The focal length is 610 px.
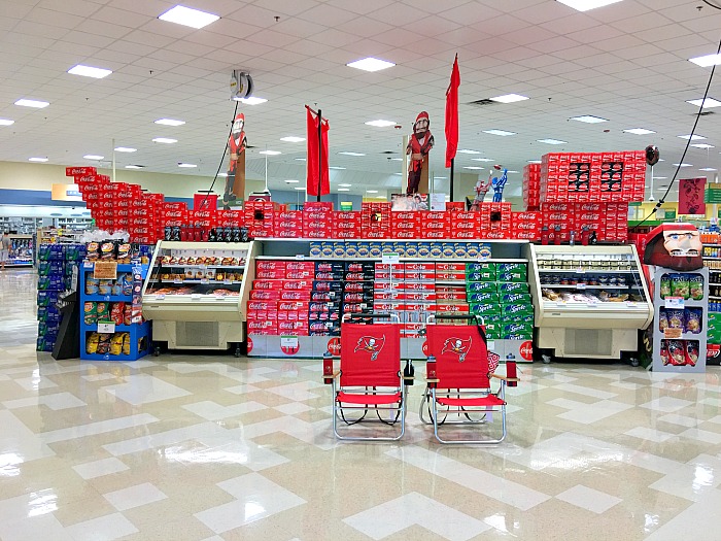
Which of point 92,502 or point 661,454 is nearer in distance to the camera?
point 92,502

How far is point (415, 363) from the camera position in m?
8.24

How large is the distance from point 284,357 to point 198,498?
454 cm

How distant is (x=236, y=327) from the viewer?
27.7 feet

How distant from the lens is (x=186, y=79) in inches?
392

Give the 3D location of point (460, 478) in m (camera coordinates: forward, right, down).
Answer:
(4.28, 0.71, 1.46)

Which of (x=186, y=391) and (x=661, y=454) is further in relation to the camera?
(x=186, y=391)

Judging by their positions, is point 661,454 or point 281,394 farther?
point 281,394

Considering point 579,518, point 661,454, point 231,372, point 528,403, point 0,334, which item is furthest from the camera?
point 0,334

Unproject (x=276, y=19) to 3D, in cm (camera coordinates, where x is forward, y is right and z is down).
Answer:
(716, -99, -296)

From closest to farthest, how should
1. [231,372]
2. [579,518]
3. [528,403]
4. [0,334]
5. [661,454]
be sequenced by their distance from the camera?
[579,518] → [661,454] → [528,403] → [231,372] → [0,334]

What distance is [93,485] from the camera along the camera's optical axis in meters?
4.08

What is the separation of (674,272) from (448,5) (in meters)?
4.40

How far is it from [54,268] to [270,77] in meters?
4.42

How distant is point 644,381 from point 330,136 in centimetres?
1074

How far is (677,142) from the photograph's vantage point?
15.8 meters

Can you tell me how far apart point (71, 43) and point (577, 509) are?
810 centimetres

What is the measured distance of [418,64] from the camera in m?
8.98

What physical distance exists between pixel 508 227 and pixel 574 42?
8.30 feet

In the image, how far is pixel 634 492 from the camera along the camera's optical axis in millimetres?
4070

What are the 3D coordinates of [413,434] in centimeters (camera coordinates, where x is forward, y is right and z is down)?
(523, 46, 141)

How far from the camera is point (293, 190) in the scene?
3128 cm

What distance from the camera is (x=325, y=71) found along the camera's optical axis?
31.0 feet
